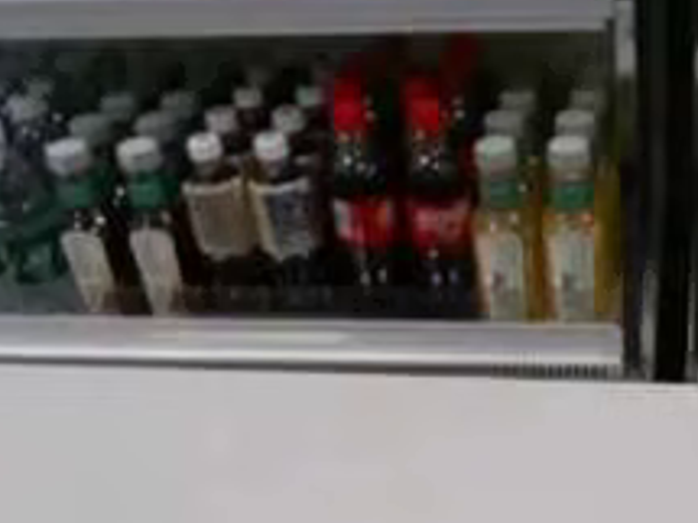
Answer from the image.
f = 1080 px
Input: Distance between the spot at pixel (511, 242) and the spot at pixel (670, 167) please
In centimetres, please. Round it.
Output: Approx. 20 centimetres
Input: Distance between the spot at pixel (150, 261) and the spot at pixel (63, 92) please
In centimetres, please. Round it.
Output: Approx. 23 centimetres
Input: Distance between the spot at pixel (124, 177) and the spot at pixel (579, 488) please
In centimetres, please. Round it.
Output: Approx. 100 centimetres
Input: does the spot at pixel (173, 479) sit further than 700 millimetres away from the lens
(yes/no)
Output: No
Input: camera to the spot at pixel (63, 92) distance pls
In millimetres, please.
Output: Approx. 1303 millimetres
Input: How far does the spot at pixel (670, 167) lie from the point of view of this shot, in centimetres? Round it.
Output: Approx. 92 centimetres
